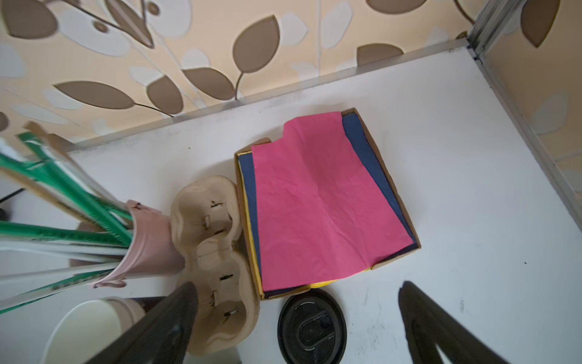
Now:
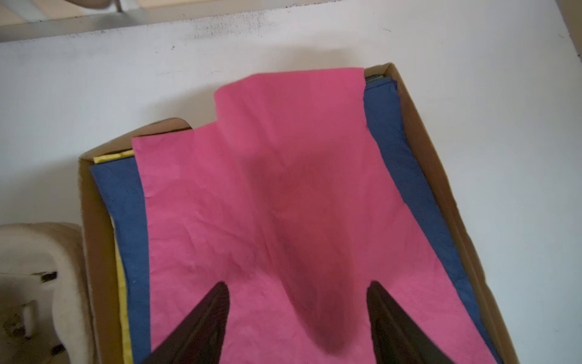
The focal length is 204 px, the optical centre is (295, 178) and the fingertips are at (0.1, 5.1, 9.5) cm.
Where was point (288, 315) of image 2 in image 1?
[310, 210]
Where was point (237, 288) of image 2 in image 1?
[290, 200]
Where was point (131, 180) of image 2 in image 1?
[250, 162]
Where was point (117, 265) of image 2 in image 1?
[244, 194]
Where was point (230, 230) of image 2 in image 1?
[287, 179]
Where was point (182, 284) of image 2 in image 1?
[268, 199]
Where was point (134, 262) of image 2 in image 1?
[250, 192]
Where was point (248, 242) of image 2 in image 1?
[294, 183]
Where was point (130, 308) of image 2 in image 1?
[249, 208]
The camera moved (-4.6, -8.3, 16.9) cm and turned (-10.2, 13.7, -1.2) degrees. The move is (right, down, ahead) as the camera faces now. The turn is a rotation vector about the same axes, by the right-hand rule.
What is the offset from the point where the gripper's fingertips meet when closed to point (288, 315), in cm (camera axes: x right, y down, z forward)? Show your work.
Same point in image 1: (310, 210)
Lens distortion: small
Corrected for the turn = (310, 210) rotated by (10.2, -13.7, 1.2) degrees = (261, 173)
Parallax in y = 173 - 315 = -142 px
Pixels from centre = 173 - 178 = -5 px
Depth = (focal length × move down - pixels from centre × move ahead) / parallax = (204 × (-8.3) - (-5) × 16.9) / (-142) = (-1693.2 - (-84.5)) / (-142) = -1608.7 / (-142) = 11.3 cm
Right of the camera ≈ -0.4 cm
Down from the camera ≈ 7.1 cm
From the fingertips = (right, down, depth) - fingertips = (-0.4, 7.1, 11.3) - (0.1, 5.1, 9.5) = (-0.5, 2.0, 1.8) cm
If I closed now, would that point be between the fingertips? no
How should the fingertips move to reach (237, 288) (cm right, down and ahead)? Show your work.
Same point in image 1: (290, 200)
Lens distortion: small
Corrected for the turn = (290, 200) rotated by (10.2, -13.7, 1.2) degrees = (240, 163)
Parallax in y = 163 - 288 = -125 px
Pixels from centre = 163 - 178 = -15 px
Depth = (focal length × move down - pixels from centre × move ahead) / parallax = (204 × (-8.3) - (-15) × 16.9) / (-125) = (-1693.2 - (-253.5)) / (-125) = -1439.7 / (-125) = 11.5 cm
Right of the camera ≈ -3.3 cm
Down from the camera ≈ 5.8 cm
From the fingertips = (right, down, depth) - fingertips = (-3.3, 5.8, 11.5) - (0.1, 5.1, 9.5) = (-3.4, 0.7, 2.0) cm
If I closed now, would that point be between the fingertips? maybe
